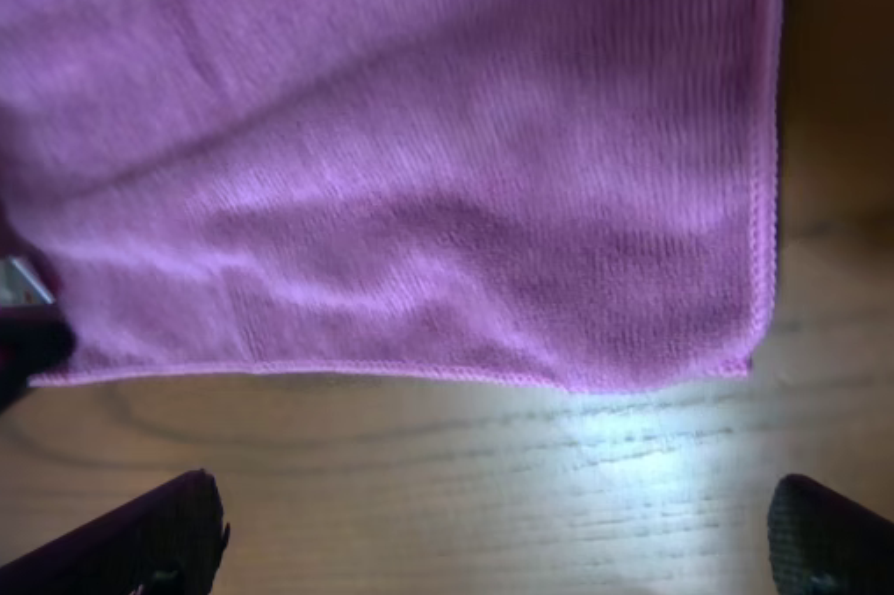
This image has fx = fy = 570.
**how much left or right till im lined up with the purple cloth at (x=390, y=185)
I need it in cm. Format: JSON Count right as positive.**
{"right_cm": -2.9}

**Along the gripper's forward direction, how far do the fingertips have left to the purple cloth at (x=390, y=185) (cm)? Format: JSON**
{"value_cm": 9.1}

